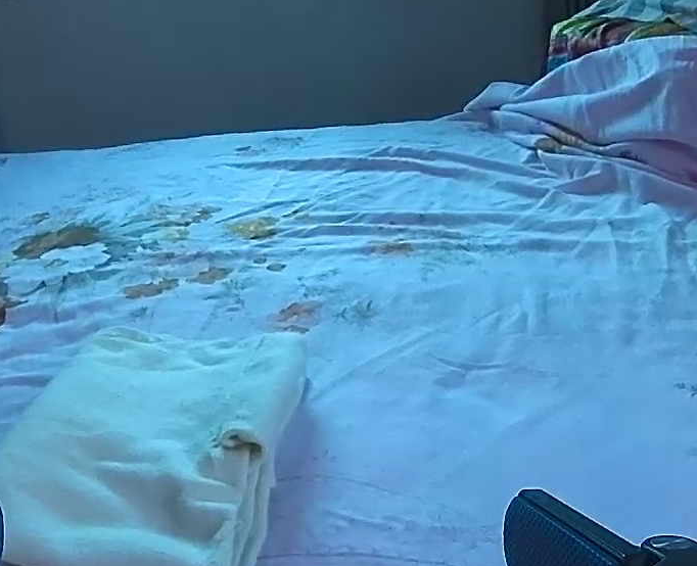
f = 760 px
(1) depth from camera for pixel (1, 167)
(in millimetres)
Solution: The range from the camera to pixel (1, 167) is 1462 millimetres.
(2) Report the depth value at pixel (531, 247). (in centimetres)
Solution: From the viewpoint of this photo, pixel (531, 247) is 82.6 centimetres away.
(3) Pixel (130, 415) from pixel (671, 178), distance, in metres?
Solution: The straight-line distance between pixel (130, 415) and pixel (671, 178) is 0.768 metres.
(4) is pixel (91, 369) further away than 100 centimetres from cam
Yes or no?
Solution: no
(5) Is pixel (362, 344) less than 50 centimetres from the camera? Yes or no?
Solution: no
